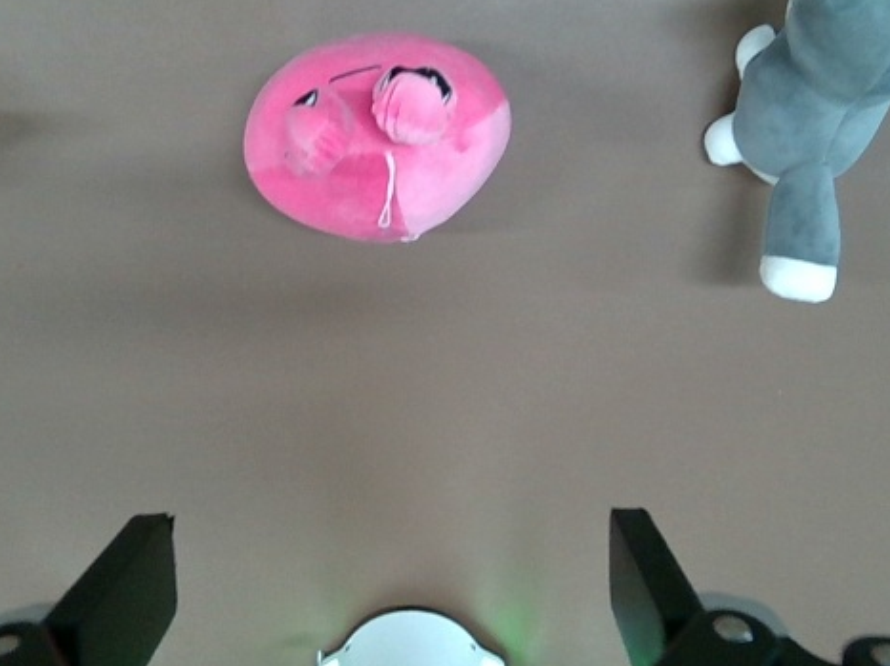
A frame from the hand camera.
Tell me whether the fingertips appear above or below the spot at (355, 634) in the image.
above
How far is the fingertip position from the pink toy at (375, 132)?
12.8 inches
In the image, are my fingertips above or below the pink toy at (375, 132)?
below
